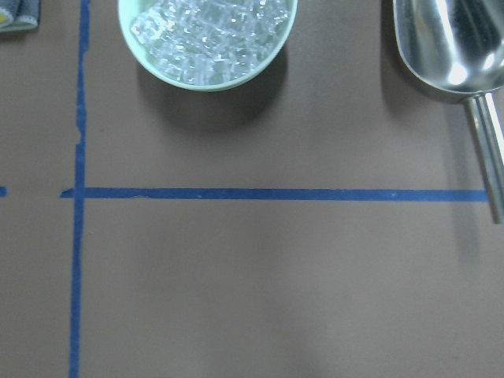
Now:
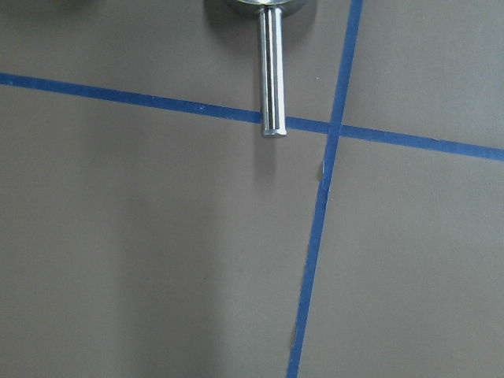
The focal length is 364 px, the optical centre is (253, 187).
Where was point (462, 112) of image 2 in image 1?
out of view
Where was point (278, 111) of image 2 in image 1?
out of view
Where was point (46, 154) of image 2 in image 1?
[241, 261]
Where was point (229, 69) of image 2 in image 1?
[417, 152]
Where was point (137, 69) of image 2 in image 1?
[323, 165]
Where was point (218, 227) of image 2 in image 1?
[427, 315]
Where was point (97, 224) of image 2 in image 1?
[299, 327]
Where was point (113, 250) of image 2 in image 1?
[318, 351]
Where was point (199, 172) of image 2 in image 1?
[399, 259]
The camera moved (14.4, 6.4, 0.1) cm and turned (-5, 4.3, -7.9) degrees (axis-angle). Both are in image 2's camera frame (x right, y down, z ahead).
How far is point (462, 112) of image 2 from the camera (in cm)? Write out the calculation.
Match in image 1: out of view, so can't triangulate
Depth by eye ~ 32.4 cm
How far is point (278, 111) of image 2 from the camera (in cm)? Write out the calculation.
Match in image 1: out of view, so can't triangulate
Depth by eye ~ 27.0 cm
